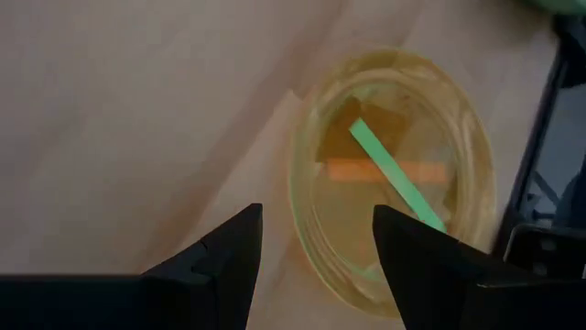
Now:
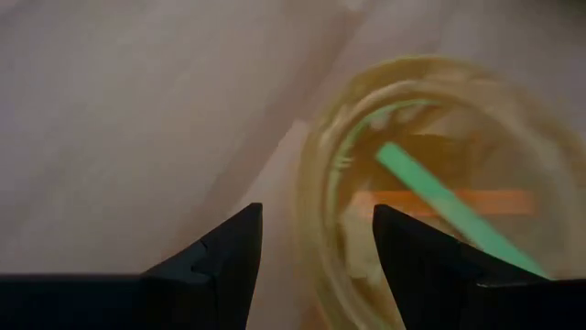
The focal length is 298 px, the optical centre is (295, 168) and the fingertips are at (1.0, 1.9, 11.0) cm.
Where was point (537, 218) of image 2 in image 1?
[446, 186]
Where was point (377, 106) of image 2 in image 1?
[355, 86]
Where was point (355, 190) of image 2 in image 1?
[329, 154]
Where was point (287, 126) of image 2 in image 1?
[281, 94]
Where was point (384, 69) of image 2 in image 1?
[366, 57]
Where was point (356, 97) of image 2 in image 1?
[346, 77]
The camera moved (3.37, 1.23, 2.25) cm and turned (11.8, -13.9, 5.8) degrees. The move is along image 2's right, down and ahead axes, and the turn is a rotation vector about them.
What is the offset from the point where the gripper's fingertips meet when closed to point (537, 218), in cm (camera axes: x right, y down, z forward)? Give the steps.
Match in image 1: (446, 186)
Lens distortion: small
With the camera's turn undone = (446, 186) rotated by (-11.8, 13.9, -5.8) degrees = (564, 235)
Parallax in x = 564 - 537 = 27 px
Pixels from centre = 564 - 295 = 269 px
Depth = (focal length · move right - pixels from centre · move ahead) / parallax = (298 · 3.37 - 269 · 2.25) / 27 = (1004.26 - 605.25) / 27 = 399.01 / 27 = 14.8 cm
Right of the camera ≈ 12.2 cm
Down from the camera ≈ 2.5 cm
From the fingertips = (right, down, depth) - fingertips = (12.2, 2.5, 14.8) - (1.0, 1.9, 11.0) = (11.2, 0.6, 3.8) cm
Between the fingers? no
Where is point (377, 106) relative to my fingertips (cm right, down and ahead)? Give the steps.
Match in image 1: (355, 86)
Lens distortion: small
With the camera's turn undone = (355, 86) rotated by (-11.8, 13.9, -5.8) degrees = (426, 136)
Parallax in x = 426 - 377 = 49 px
Pixels from centre = 426 - 295 = 131 px
Depth = (focal length · move right - pixels from centre · move ahead) / parallax = (298 · 3.37 - 131 · 2.25) / 49 = (1004.26 - 294.75) / 49 = 709.51 / 49 = 14.5 cm
Right of the camera = (x - centre x) · depth / focal length = (377 - 295) · 14.5 / 298 = 4.0 cm
Down from the camera = (y - centre y) · depth / focal length = (106 - 168) · 14.5 / 298 = -3.0 cm
From the fingertips = (right, down, depth) - fingertips = (4.0, -3.0, 14.5) - (1.0, 1.9, 11.0) = (3.0, -4.9, 3.5) cm
Between the fingers? no
